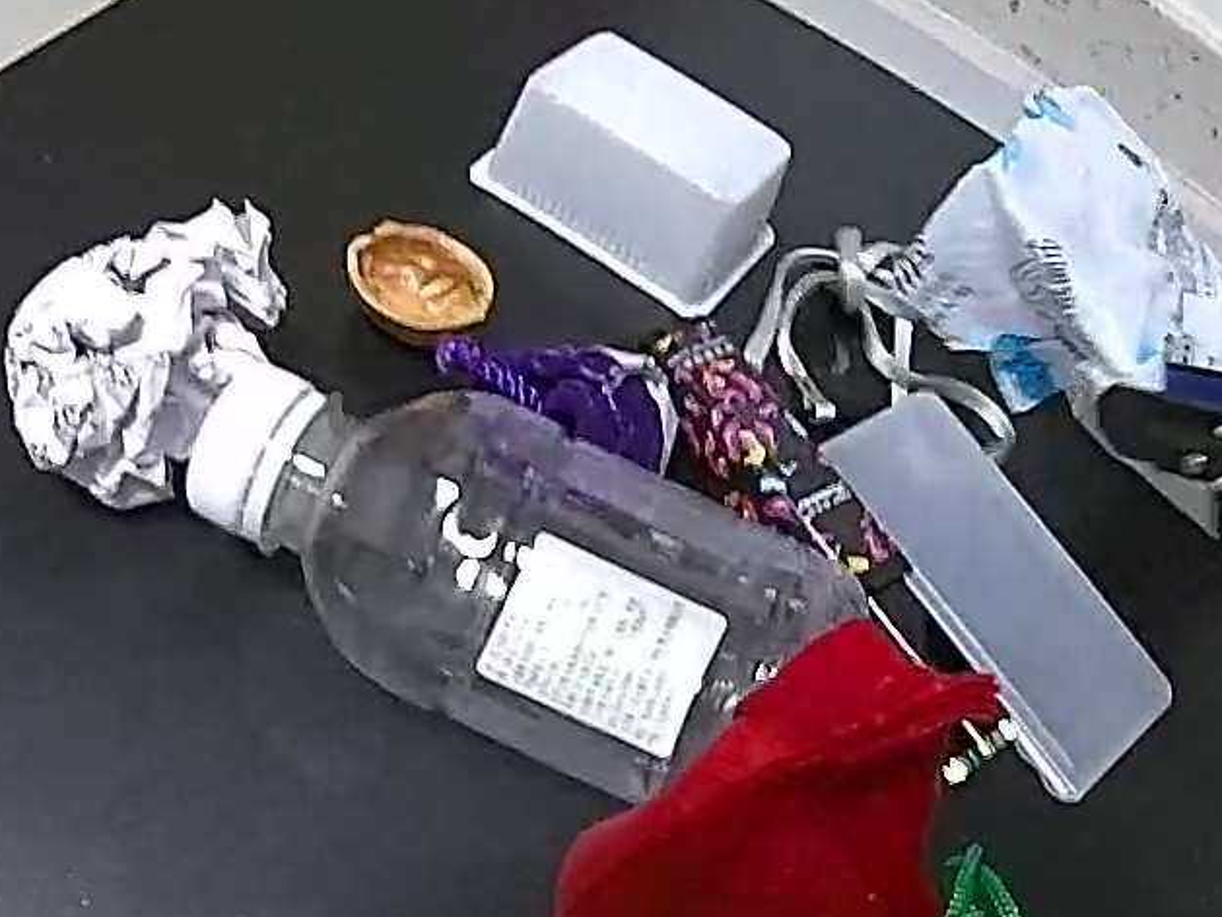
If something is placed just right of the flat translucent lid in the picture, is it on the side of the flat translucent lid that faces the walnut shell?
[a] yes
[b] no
[b] no
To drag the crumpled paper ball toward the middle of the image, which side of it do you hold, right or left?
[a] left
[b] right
[b] right
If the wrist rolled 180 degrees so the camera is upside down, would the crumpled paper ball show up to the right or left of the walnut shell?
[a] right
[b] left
[a] right
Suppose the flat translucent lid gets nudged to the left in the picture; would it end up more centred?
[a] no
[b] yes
[b] yes
